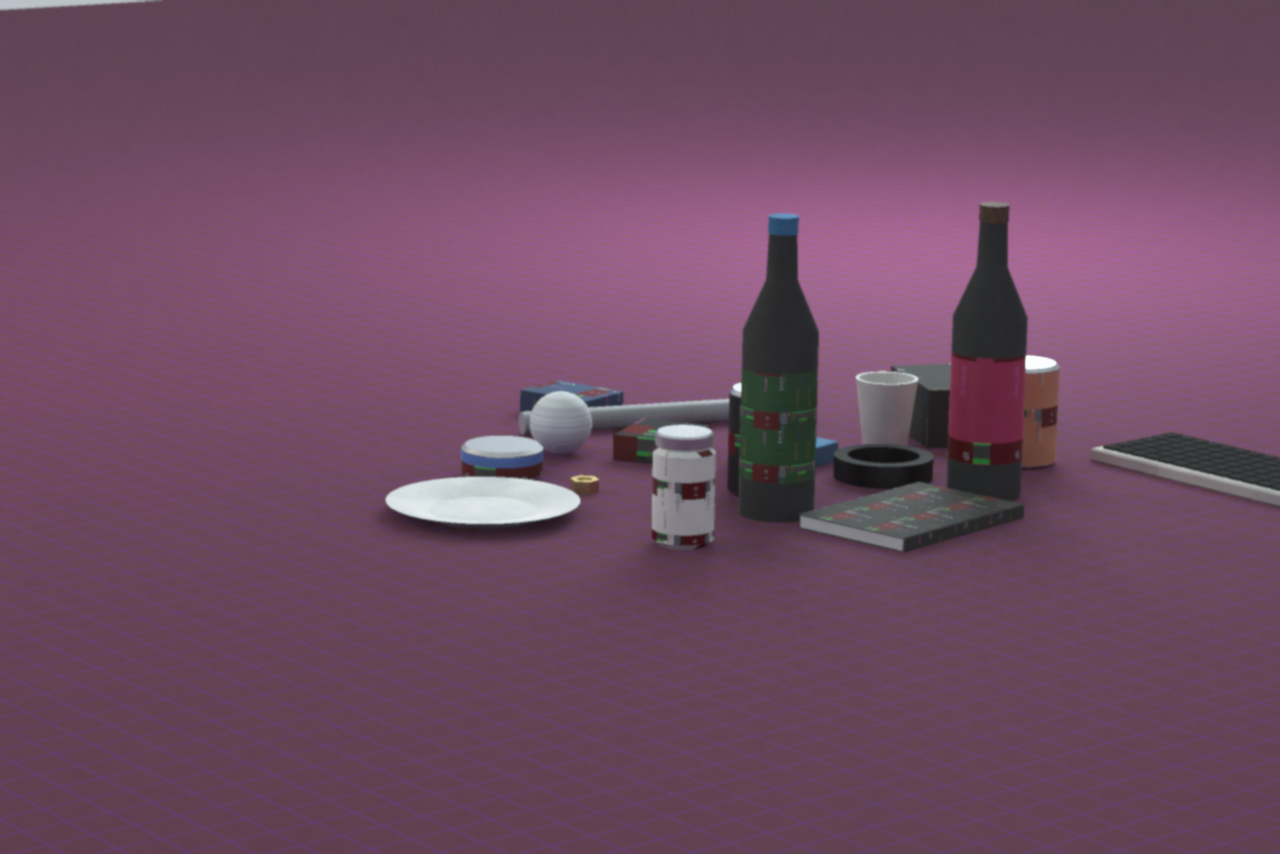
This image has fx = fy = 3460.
**Question:** Compute the depth of the can located at column 502, row 457 in camera coordinates. Answer in meters.
**Answer:** Somewhere near 3.55 m.

**Question:** Range to the ball located at column 560, row 422 (meters)?
**Answer:** It's 3.67 m away.

**Question:** Which sits in front relative to the camera, the spot at pixel column 1146, row 792 or the book located at column 911, row 516?
**Answer:** The spot at pixel column 1146, row 792 is the nearer one.

**Question:** From the ball located at column 560, row 422, how far is the jar located at column 683, row 487 (meters)?
**Answer:** 0.39 m

